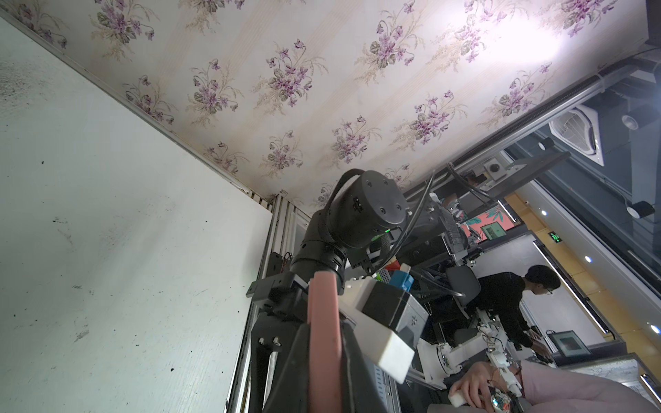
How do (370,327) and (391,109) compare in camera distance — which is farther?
(391,109)

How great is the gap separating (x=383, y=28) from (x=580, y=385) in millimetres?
1084

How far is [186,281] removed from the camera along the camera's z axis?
443 millimetres

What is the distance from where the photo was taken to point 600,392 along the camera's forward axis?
2.139 feet

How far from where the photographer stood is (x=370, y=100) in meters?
0.616

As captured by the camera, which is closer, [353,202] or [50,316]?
[353,202]

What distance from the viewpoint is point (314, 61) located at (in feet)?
1.831

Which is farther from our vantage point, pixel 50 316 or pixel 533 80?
pixel 533 80

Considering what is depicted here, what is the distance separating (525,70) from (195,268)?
0.869 meters

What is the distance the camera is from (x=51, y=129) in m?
0.399

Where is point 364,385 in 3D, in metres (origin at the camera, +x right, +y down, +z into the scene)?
(0.010, 0.046, 0.063)

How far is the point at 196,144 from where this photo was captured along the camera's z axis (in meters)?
0.681

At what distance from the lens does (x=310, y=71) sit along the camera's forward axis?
572 mm

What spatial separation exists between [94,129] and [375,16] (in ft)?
2.009

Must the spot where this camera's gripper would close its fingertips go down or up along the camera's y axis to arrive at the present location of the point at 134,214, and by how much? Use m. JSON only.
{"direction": "up", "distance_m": 0.032}

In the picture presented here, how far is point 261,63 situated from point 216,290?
19.50 inches

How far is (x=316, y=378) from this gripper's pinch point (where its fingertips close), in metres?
0.027

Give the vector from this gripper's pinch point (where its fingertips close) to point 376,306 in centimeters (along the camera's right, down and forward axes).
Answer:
(3.4, 1.3, 6.0)

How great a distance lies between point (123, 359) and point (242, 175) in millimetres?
516

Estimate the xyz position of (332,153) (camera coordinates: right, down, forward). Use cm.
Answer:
(2.1, -14.3, 71.2)

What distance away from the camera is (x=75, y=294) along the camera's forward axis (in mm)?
326

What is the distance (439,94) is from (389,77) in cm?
14.1

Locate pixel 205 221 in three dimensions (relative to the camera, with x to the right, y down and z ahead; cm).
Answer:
(-27.8, 3.8, 53.8)

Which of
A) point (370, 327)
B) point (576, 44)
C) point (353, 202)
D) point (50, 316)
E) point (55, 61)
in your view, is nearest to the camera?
point (370, 327)

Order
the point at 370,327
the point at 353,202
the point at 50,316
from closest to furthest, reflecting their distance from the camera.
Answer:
the point at 370,327, the point at 353,202, the point at 50,316

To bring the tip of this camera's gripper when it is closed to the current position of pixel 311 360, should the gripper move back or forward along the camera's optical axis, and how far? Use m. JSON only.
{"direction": "back", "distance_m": 0.025}

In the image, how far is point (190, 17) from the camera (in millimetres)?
500
